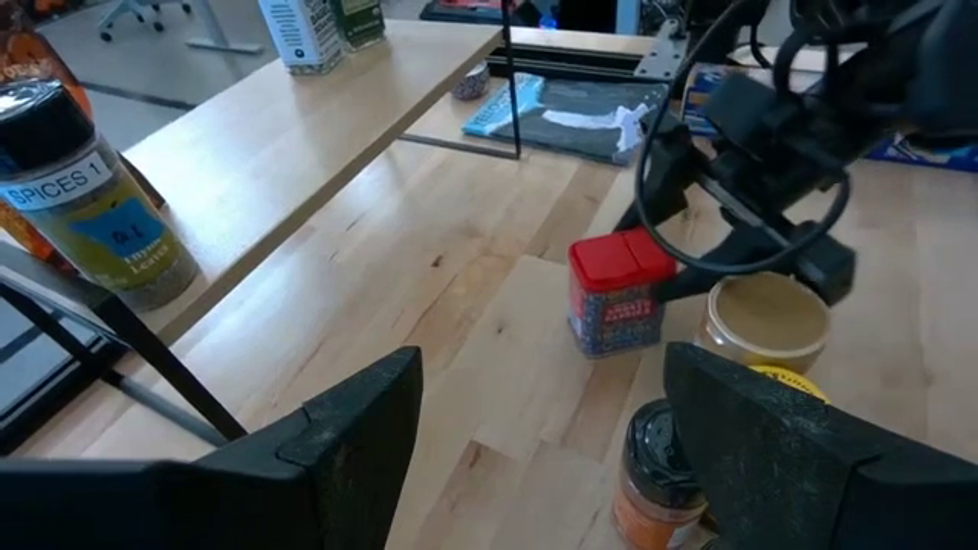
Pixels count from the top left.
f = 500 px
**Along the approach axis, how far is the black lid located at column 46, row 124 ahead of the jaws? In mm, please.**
Approx. 103 millimetres.

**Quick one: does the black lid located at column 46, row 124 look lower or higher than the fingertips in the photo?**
Higher.

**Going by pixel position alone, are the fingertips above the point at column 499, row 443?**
Yes.

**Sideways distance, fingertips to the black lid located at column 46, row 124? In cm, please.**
Left 18.5 centimetres.

